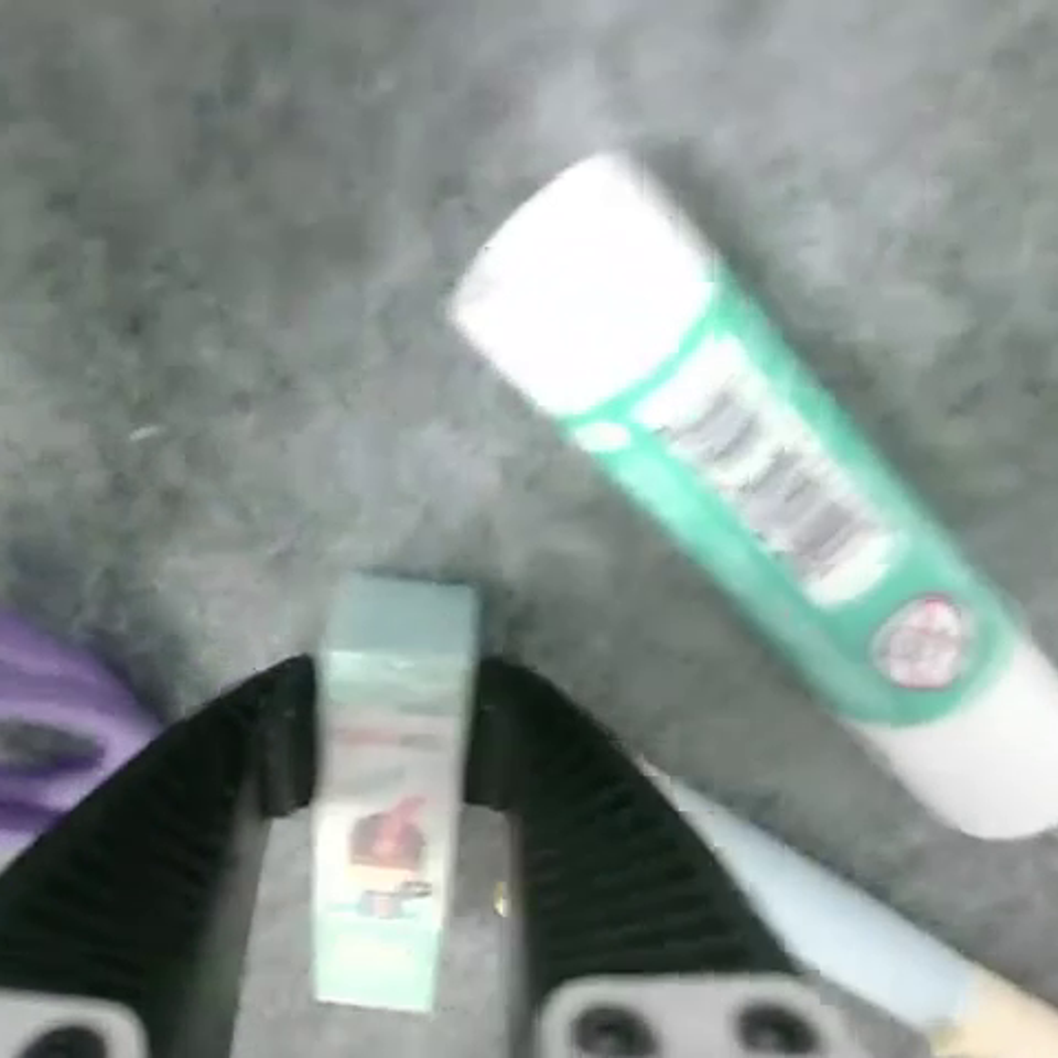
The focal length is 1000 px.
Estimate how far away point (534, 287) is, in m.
0.10
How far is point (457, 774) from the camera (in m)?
0.12
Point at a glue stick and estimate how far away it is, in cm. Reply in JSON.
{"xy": [772, 499], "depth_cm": 11.0}
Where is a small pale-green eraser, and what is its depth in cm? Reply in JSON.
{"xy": [393, 880], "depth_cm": 13.1}
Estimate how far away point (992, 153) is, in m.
0.10
